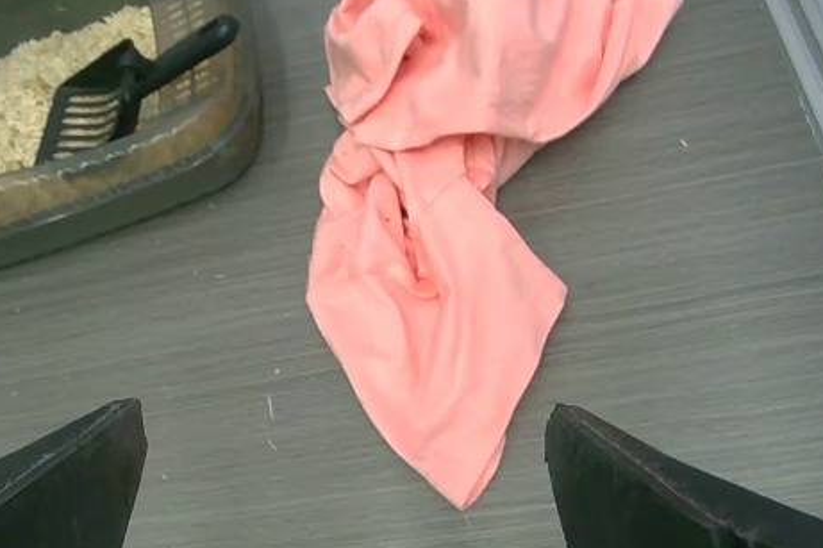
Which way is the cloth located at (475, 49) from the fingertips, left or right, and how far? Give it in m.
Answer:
0.077 meters to the right.
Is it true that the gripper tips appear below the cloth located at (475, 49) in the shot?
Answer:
Yes.
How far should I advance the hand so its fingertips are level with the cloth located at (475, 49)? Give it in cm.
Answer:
~32.5 centimeters.
